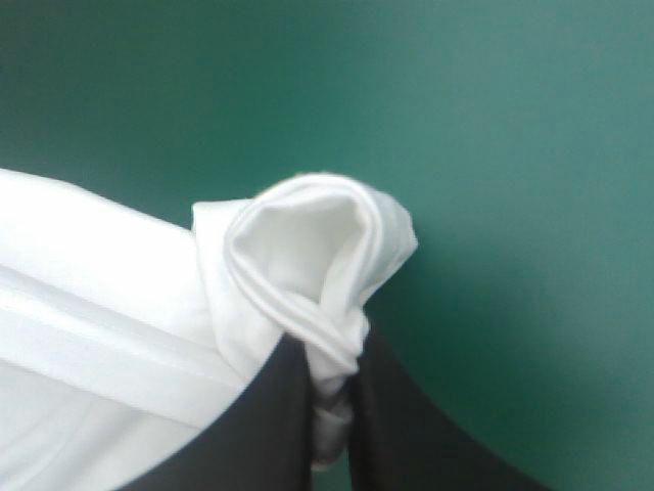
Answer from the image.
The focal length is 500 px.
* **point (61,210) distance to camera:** 8 in
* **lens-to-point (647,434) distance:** 6 in
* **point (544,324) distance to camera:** 6 in
